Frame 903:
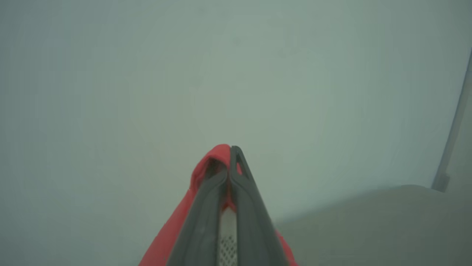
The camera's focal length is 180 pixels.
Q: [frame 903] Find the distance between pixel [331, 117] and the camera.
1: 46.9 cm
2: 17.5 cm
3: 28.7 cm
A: 1
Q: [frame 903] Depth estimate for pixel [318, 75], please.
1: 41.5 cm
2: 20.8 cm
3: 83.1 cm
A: 1
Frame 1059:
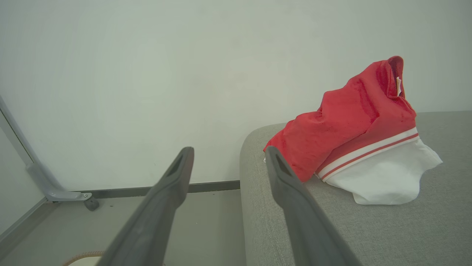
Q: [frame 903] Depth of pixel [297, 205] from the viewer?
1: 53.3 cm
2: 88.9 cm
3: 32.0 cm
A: 1
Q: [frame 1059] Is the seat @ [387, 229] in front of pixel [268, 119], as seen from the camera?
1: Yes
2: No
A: 1
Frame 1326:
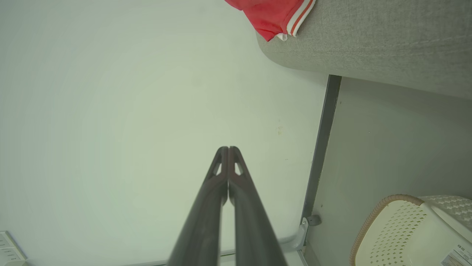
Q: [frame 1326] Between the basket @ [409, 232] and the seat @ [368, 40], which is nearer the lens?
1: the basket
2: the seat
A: 2
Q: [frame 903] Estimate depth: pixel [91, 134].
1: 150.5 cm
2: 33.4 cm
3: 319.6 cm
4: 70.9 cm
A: 2
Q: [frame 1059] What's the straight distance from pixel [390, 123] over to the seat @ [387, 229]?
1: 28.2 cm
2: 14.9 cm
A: 2
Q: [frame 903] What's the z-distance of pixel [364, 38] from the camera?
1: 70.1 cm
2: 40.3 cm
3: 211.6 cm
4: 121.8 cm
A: 2
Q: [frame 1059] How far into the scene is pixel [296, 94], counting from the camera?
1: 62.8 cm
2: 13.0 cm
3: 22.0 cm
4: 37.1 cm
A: 1
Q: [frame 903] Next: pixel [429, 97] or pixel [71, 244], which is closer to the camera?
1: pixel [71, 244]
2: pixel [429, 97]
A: 1
